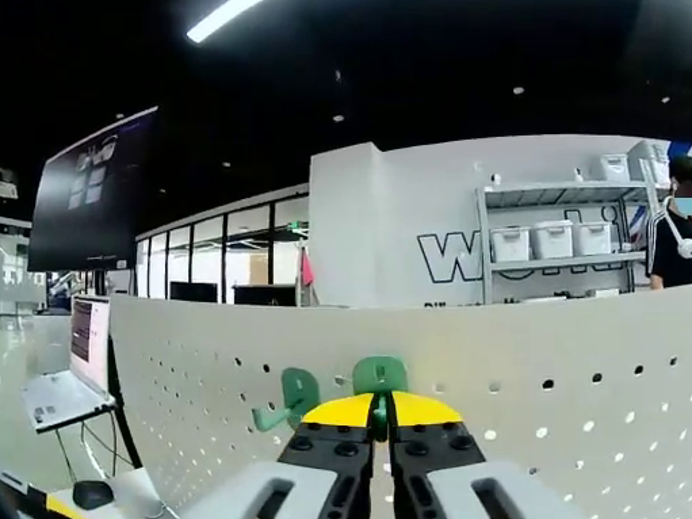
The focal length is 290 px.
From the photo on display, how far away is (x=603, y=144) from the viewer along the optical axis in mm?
1788

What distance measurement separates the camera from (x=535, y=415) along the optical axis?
0.315ft

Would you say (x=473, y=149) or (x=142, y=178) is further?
(x=142, y=178)

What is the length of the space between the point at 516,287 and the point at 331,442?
247.8 centimetres

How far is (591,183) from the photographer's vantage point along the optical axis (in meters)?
1.542

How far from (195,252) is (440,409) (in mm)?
5516

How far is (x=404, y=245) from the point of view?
8.702 ft

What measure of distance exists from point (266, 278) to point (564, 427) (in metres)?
4.157

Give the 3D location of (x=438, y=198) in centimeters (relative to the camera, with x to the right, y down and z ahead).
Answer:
(85.8, -57.7, 255.2)

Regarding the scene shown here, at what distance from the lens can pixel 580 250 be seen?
4.963 ft

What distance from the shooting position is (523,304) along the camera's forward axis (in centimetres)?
10.6

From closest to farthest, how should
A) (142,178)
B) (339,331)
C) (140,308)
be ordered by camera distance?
(339,331) < (140,308) < (142,178)

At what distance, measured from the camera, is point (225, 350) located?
0.594 feet

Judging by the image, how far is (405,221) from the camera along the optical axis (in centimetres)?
266.9

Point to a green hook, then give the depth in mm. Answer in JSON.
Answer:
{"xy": [379, 376], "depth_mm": 121}

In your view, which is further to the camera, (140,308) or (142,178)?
(142,178)

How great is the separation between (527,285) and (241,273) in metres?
3.841

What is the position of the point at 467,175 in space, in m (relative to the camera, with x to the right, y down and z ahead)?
(1.132, -0.797, 2.438)
